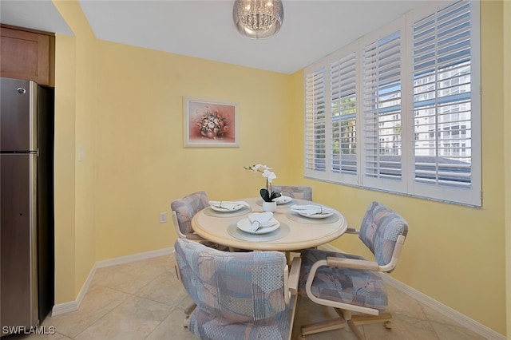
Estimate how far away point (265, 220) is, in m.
1.462
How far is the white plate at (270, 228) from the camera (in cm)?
140.3
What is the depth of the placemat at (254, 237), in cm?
134.5
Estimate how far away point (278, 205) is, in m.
2.136
